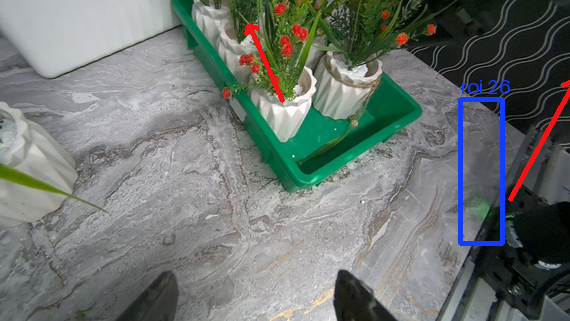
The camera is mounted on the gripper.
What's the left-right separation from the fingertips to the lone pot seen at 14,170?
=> Left: 0.175 metres
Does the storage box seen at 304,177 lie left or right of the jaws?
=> Right
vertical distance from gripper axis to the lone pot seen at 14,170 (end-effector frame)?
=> Up: 0.012 metres
